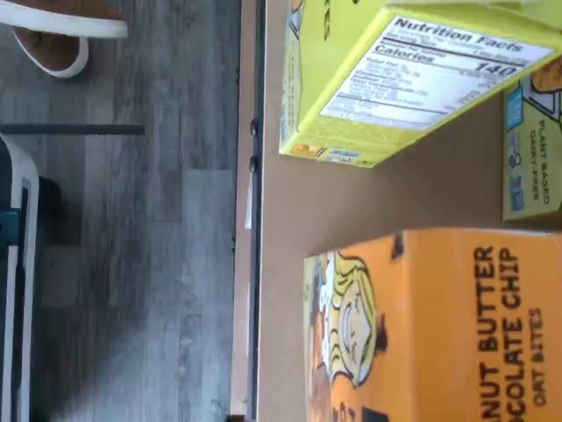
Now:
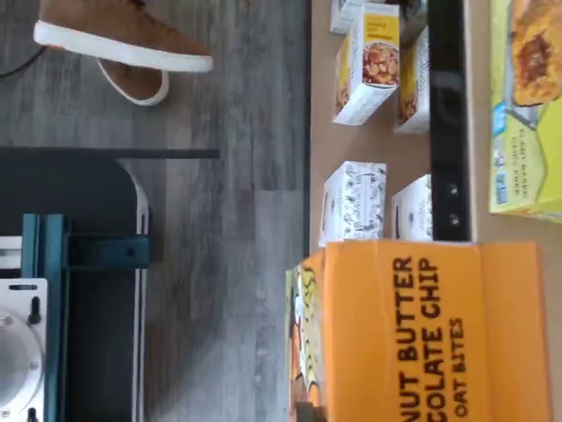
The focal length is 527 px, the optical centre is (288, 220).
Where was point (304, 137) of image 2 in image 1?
[237, 113]
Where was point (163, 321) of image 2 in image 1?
[80, 308]
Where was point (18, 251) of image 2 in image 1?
out of view
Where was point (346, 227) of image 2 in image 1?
hidden
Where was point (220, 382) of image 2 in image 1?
[141, 374]
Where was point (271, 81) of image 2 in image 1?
[202, 53]
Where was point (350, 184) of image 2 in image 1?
hidden
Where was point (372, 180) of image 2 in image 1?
hidden
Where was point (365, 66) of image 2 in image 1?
hidden
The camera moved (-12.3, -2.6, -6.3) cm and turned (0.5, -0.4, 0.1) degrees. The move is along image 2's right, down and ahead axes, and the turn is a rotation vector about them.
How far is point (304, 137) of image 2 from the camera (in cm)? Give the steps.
Same point in image 1: (237, 113)
Lens distortion: small
Without the rotation = (237, 113) rotated by (-0.5, 0.4, -0.1) degrees = (241, 118)
Shift in x = 241 − 304 = -63 px
Pixels from centre = 241 − 288 = -47 px
Depth = (focal length × move right − pixels from centre × move ahead) ÷ shift = (527 × (-12.3) − (-47) × (-6.3)) ÷ (-63) = (-6482.1 − 296.1) ÷ (-63) = -6778.2 ÷ (-63) = 107.6 cm
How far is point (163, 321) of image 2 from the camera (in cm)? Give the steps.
Same point in image 1: (80, 308)
Lens distortion: small
Without the rotation = (80, 308) rotated by (-0.5, 0.4, -0.1) degrees = (84, 313)
Shift in x = 84 − 163 = -79 px
Pixels from centre = 84 − 288 = -204 px
Depth = (focal length × move right − pixels from centre × move ahead) ÷ shift = (527 × (-12.3) − (-204) × (-6.3)) ÷ (-79) = (-6482.1 − 1285.2) ÷ (-79) = -7767.3 ÷ (-79) = 98.3 cm
